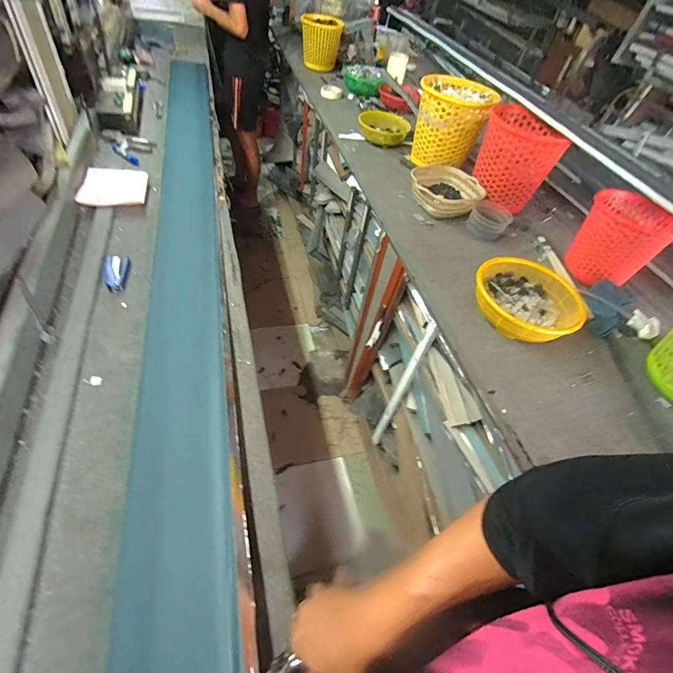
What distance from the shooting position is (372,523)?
1480 millimetres

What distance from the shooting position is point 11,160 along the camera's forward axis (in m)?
0.822

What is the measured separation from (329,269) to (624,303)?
1.424 m

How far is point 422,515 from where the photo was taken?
110.7 cm

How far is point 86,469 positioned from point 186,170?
38.52 inches

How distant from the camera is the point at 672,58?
1.726 meters

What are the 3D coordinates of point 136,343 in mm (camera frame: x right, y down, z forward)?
(-423, 14, 782)

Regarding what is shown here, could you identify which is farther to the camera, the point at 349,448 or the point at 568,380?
the point at 349,448

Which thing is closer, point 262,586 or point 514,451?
point 262,586

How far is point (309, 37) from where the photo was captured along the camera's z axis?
1688 mm

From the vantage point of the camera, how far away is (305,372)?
1977 millimetres

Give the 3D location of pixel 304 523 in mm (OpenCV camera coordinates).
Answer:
(-127, 753, 1489)

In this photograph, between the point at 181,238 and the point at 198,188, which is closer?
the point at 181,238

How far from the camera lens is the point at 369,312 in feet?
4.469

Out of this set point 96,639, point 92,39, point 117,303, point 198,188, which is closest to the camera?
point 96,639

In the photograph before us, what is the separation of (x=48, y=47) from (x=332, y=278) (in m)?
1.390

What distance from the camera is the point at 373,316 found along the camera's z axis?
4.303 feet

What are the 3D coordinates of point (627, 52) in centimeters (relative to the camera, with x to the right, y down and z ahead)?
(151.1, -147.6, 192.2)

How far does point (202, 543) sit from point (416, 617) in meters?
0.325

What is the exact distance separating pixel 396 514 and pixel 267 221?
7.019 feet

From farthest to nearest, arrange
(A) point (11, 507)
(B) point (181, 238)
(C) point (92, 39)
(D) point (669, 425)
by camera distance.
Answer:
(C) point (92, 39), (B) point (181, 238), (D) point (669, 425), (A) point (11, 507)

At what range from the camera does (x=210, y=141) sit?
4.559 ft

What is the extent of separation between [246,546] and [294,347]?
155.0cm
